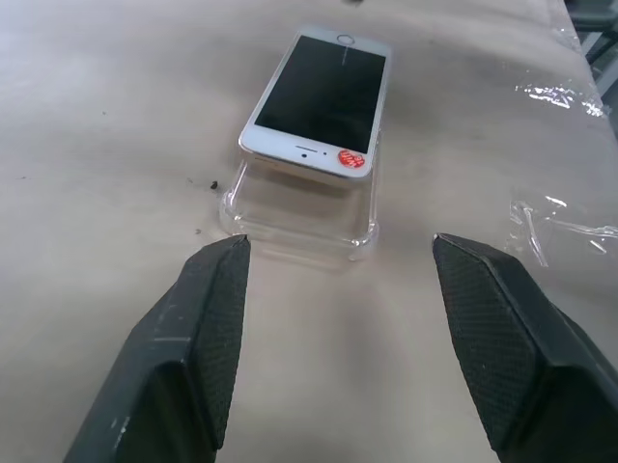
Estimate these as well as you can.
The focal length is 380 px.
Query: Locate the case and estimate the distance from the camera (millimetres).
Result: (299, 217), 149 mm
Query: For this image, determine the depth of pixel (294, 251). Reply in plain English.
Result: From the viewpoint of this photo, pixel (294, 251) is 139 mm away.
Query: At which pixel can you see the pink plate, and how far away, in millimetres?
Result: The camera can't see the pink plate from here.
